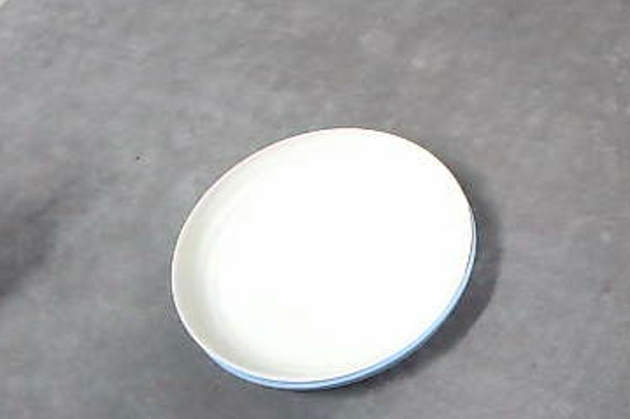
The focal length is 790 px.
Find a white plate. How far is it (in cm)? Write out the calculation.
Pixel: (322, 260)
Opposite edges: (196, 343), (450, 174)
Apparent size = √((450 - 196)² + (343 - 174)²) = 305 px
Actual size ≈ 20.0 cm
Distance = focal length · actual size / apparent size = 790 · 20.0 / 305 = 51.8 cm
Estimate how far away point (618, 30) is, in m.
0.627
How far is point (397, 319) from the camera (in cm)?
50.2
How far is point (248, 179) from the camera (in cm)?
58.8
